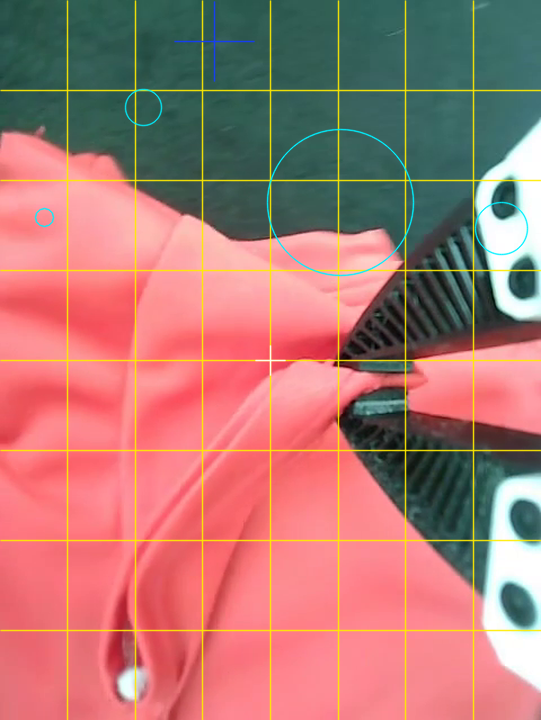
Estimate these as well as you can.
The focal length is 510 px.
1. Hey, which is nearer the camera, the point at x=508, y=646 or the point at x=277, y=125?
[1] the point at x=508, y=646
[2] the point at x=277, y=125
1
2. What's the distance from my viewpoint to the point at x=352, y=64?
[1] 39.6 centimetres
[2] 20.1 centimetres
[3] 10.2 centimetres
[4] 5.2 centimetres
2
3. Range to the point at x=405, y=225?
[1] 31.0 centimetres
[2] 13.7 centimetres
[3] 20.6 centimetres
3
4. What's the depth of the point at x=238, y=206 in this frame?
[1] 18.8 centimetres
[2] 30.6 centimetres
1
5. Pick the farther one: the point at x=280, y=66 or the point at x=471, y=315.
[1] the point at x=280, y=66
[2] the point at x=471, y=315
1
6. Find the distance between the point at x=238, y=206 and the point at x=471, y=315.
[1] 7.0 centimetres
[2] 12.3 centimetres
2
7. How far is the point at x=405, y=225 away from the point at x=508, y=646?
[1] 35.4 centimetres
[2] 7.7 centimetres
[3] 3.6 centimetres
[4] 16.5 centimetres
4
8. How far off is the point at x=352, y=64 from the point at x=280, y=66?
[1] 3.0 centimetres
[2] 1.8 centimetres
1
